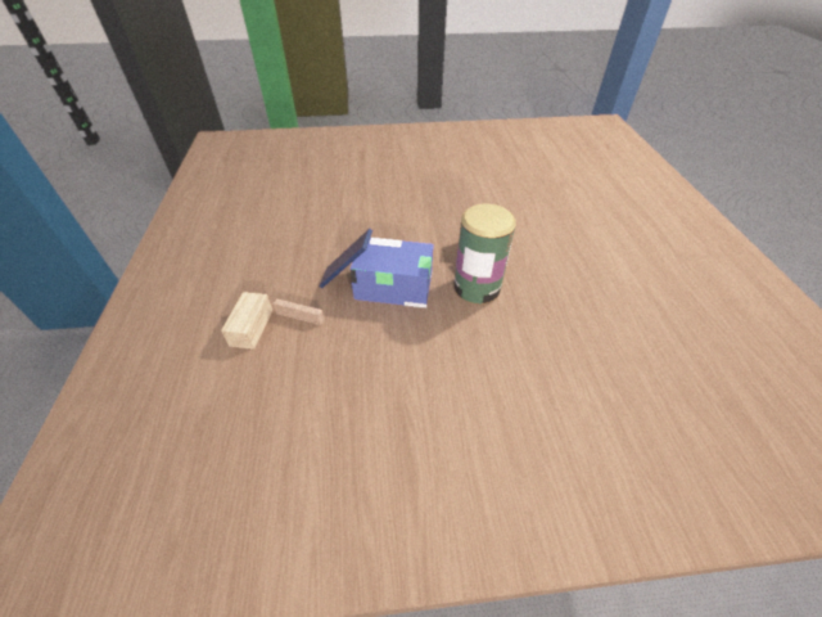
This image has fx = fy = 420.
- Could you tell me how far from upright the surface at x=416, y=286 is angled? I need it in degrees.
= 0
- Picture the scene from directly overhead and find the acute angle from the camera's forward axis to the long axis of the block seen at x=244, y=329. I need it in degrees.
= 7
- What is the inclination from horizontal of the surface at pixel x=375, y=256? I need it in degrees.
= 0
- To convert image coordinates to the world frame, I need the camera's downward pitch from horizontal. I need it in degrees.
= 47
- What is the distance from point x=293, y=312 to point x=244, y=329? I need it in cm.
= 6.7
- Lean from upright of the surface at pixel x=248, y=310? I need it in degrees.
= 90
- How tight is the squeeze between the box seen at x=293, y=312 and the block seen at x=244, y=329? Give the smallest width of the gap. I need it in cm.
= 0.8
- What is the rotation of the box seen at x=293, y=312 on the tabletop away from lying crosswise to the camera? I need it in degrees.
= 18
